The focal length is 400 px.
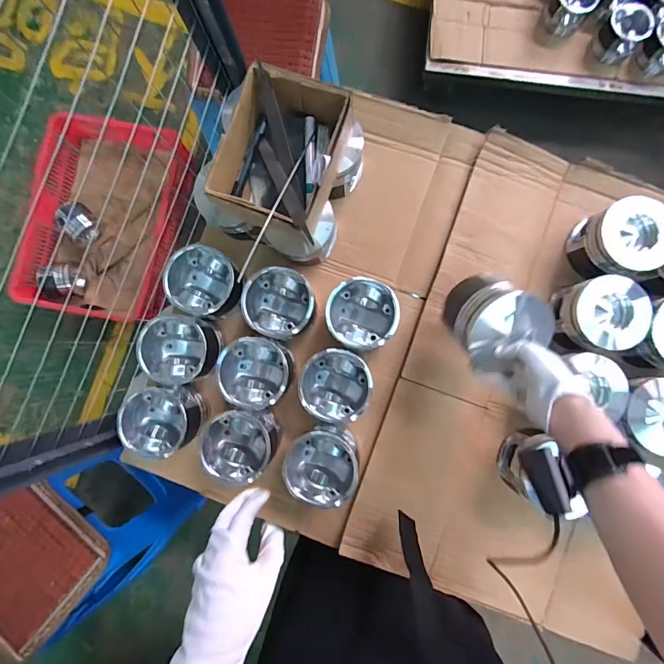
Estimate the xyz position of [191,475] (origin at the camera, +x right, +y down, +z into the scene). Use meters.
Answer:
(-0.246, 0.251, 0.693)

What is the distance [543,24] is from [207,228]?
3.951ft

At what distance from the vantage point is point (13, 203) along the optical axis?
131.1cm

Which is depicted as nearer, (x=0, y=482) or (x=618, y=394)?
(x=0, y=482)

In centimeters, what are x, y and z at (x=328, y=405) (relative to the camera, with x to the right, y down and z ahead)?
(-0.5, 11.4, 61.2)

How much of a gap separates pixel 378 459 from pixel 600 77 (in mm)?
1308

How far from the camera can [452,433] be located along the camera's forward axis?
688mm

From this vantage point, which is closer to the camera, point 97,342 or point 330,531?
point 330,531

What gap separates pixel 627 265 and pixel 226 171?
63.7cm

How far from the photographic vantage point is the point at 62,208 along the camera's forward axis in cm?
124.7

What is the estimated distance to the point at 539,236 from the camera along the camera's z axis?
27.83 inches

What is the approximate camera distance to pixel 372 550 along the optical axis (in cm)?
66.6

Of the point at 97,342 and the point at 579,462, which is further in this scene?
the point at 97,342

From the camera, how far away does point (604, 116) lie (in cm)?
131.2

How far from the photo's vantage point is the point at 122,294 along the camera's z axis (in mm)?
1361

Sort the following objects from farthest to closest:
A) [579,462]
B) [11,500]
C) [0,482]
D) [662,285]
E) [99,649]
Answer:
[99,649] → [11,500] → [662,285] → [0,482] → [579,462]

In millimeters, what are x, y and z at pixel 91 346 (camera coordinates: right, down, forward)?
(-844, 53, 1389)

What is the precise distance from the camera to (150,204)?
1.29m

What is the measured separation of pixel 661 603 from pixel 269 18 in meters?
1.15

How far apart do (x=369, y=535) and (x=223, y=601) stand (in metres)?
0.36

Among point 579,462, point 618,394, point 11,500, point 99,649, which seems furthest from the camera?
point 99,649

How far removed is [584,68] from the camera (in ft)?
3.77

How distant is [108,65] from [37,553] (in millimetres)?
1452
